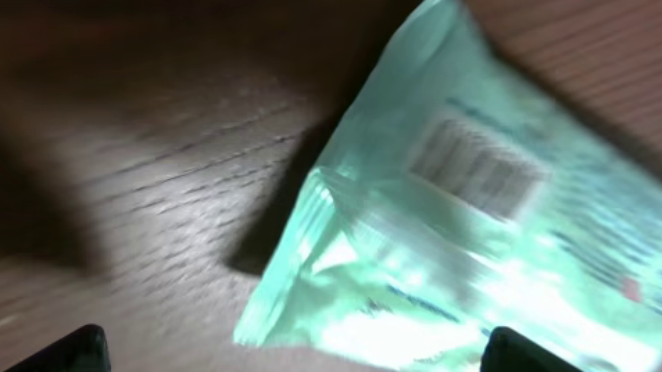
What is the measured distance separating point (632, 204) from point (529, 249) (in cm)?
3.1

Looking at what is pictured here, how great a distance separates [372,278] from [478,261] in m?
0.02

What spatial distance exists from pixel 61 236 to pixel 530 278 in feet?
0.34

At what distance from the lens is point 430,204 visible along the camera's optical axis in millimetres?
93

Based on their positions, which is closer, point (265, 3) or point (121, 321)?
point (265, 3)

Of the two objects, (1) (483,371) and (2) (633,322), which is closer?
(1) (483,371)

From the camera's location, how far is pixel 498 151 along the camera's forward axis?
91mm

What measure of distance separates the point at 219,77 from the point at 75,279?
5.6cm

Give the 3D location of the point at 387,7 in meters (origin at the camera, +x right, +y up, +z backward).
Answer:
(0.011, 0.035, -0.090)

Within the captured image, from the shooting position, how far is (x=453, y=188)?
0.303ft

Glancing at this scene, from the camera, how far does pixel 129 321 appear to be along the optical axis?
0.10 meters

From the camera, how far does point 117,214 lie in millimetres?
91

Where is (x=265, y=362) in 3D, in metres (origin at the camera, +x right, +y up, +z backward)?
(-0.019, -0.050, -0.125)

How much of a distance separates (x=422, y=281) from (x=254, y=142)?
46mm

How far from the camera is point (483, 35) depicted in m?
0.10

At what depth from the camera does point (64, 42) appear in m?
0.07

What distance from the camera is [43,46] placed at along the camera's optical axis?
0.07 metres

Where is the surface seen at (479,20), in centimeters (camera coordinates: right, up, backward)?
(3.1, 3.5, -9.7)

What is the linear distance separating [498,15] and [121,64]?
7.7 centimetres

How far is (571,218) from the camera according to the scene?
0.333 ft
